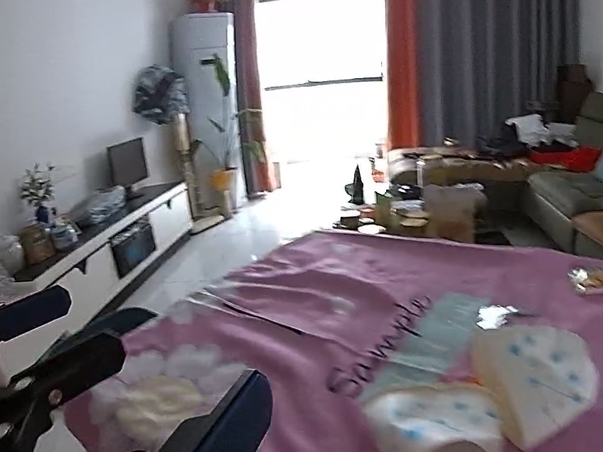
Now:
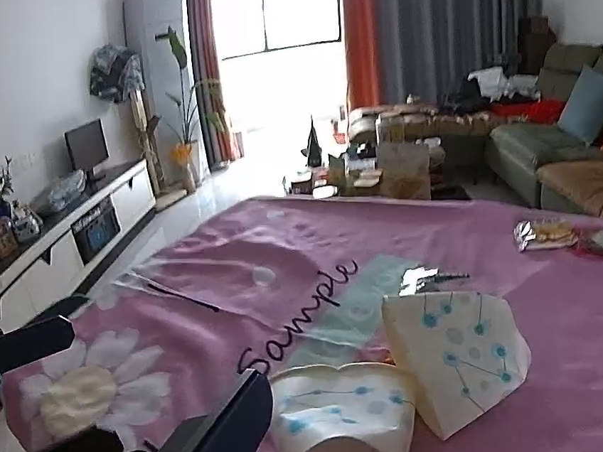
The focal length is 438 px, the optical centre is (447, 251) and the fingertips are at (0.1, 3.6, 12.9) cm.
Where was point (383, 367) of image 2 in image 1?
[476, 388]
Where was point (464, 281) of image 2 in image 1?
[534, 318]
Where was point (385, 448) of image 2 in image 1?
out of view
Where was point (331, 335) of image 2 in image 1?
[414, 361]
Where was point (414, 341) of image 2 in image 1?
[502, 366]
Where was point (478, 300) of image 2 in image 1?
[556, 335]
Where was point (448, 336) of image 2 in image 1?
[531, 364]
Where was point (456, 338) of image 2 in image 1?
[537, 365]
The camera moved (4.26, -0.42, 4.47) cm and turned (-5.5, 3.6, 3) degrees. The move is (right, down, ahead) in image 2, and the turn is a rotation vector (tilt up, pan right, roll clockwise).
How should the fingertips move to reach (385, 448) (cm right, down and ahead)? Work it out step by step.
Match in image 1: out of view, so can't triangulate
Estimated depth ≈ 18.7 cm
Right of the camera ≈ -2.9 cm
Down from the camera ≈ 9.2 cm
Offset = (right, down, depth) − fingertips = (-2.9, 9.2, 18.7) − (0.1, 3.6, 12.9) = (-3.0, 5.6, 5.8) cm
Between the fingers? no
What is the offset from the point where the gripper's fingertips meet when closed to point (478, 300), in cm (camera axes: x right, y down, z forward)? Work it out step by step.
Match in image 1: (556, 335)
Lens distortion: too large to triangulate
Estimated depth ≈ 27.4 cm
Right of the camera = (x − centre x) × depth / focal length = (478 − 447) × 27.4 / 438 = 1.9 cm
Down from the camera = (y − centre y) × depth / focal length = (300 − 251) × 27.4 / 438 = 3.1 cm
Offset = (right, down, depth) − fingertips = (1.9, 3.1, 27.4) − (0.1, 3.6, 12.9) = (1.8, -0.5, 14.5) cm
Between the fingers? no
